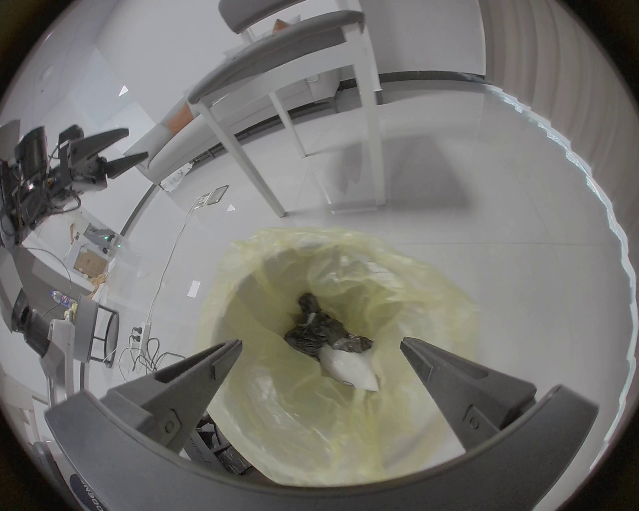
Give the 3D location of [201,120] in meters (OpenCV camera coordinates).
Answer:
(-0.961, -1.094, 1.002)

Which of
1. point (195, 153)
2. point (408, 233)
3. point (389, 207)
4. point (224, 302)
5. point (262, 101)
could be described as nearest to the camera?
point (224, 302)

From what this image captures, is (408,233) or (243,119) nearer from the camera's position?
(408,233)

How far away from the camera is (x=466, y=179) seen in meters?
0.407

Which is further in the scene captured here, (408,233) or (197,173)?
(197,173)

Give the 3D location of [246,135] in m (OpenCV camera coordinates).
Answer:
(-0.677, -1.119, 1.338)

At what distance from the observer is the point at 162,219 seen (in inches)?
46.07

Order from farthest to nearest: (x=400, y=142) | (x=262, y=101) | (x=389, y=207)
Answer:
(x=262, y=101) → (x=400, y=142) → (x=389, y=207)

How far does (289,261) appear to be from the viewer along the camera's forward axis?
184mm

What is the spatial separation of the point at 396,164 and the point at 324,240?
21.38 inches

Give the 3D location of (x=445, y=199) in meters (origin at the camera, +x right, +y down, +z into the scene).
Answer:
(0.353, -0.158, 0.404)

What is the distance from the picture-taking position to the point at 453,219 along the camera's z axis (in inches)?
14.63

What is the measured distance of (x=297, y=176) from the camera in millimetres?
682

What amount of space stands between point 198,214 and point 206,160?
1092mm

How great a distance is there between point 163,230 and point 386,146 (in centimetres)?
153.9

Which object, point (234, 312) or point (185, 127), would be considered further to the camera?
point (185, 127)

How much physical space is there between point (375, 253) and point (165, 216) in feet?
5.854

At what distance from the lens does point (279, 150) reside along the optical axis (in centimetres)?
88.8

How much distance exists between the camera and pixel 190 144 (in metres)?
1.167

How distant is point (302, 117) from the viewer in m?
1.089

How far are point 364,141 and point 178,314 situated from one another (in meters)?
1.062

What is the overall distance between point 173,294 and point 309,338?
73.4 cm

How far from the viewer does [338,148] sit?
0.690 metres
